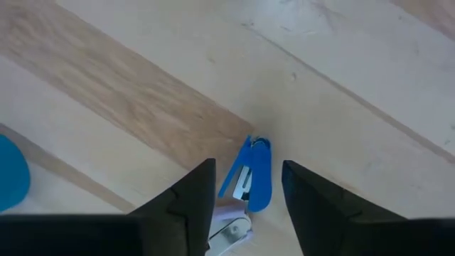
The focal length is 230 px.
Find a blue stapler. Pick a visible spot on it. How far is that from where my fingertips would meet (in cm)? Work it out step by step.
Where the fingertips would meet: at (249, 168), depth ≈ 10.9 cm
Blue stapler: at (253, 160), depth ≈ 12.3 cm
Forward = object depth - fingertip depth = 12.3 - 10.9 = 1.4 cm
Right of the fingertips ≈ 0.3 cm
Down from the fingertips ≈ -0.2 cm
Total distance = √(forward² + right² + down²) = √(1.4² + 0.3² + (-0.2)²) = 1.4 cm
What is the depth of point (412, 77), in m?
0.116
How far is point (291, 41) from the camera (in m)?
0.120
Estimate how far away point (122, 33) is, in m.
0.131
